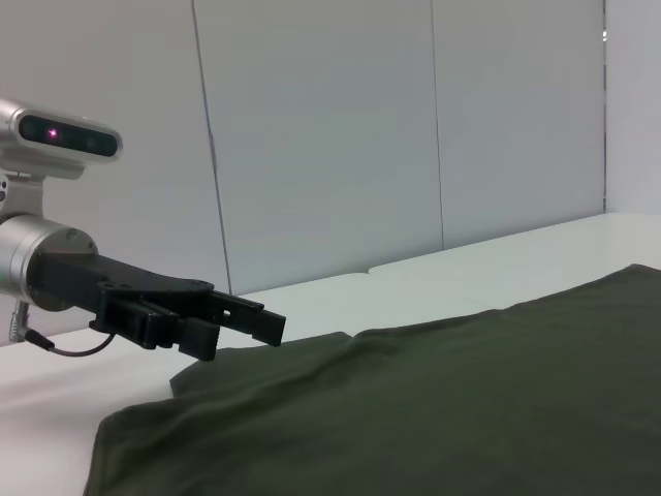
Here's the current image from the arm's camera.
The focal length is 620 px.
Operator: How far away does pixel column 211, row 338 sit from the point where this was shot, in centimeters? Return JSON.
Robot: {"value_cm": 40.2}
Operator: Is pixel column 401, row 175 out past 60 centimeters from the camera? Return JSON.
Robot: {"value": true}
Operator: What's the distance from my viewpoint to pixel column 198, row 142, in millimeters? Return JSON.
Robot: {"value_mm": 837}
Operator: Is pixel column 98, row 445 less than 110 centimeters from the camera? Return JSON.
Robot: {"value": true}
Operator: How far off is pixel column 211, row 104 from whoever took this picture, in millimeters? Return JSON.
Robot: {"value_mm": 838}
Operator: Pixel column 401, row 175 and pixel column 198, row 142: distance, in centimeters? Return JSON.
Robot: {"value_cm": 33.2}
